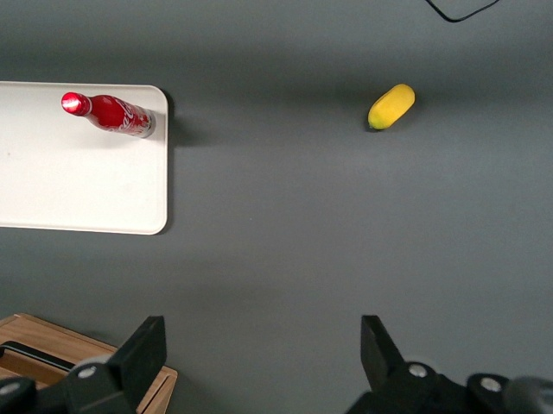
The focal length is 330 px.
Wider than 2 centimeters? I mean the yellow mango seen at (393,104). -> Yes
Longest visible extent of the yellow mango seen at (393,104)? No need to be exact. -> I make the yellow mango seen at (393,104) about 9 centimeters.
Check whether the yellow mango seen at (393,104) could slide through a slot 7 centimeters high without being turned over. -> Yes
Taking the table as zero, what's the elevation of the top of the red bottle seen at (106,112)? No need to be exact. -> It reaches 19 centimeters.
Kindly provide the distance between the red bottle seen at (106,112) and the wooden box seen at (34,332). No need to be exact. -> Looks like 44 centimeters.
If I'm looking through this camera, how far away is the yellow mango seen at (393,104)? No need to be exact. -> Approximately 53 centimeters.
